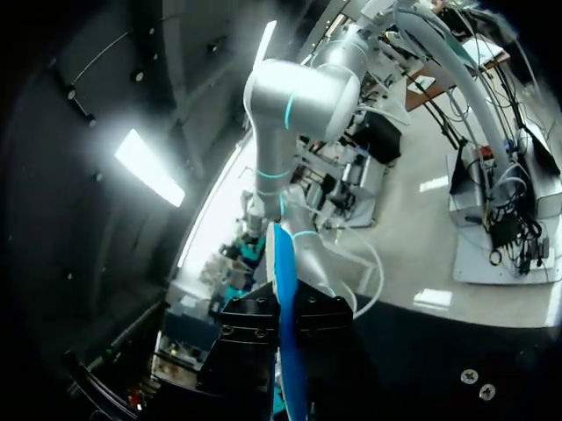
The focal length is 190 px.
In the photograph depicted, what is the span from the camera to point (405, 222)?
133.3 centimetres

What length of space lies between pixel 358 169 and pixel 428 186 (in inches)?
29.76

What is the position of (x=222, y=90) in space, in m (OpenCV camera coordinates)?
(-1.257, -2.460, 2.894)

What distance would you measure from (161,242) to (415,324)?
4877mm

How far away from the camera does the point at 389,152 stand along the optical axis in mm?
1743

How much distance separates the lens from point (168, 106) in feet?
6.115

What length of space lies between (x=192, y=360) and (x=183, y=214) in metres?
3.646

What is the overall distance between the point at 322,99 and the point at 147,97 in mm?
2445

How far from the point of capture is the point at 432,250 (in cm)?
96.4

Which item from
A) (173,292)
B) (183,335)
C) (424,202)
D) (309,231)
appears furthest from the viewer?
(173,292)

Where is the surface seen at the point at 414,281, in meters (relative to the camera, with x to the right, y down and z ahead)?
(0.877, 0.454, 0.990)

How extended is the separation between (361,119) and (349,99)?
1.912 meters

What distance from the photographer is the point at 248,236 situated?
1.478 metres

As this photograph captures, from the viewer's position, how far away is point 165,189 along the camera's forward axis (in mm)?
2355

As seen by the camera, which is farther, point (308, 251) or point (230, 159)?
point (230, 159)

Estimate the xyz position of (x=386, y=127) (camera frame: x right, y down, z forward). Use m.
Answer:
(1.122, -0.987, 1.693)

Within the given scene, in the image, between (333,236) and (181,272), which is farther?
(181,272)

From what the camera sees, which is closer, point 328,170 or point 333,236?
point 328,170

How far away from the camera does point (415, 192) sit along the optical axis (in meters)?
1.331

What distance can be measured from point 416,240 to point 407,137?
130.8 centimetres

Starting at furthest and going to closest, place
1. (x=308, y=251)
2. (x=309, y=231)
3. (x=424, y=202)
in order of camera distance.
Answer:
1. (x=424, y=202)
2. (x=309, y=231)
3. (x=308, y=251)

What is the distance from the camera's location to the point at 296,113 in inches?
9.70

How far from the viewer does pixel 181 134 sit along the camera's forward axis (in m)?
2.529
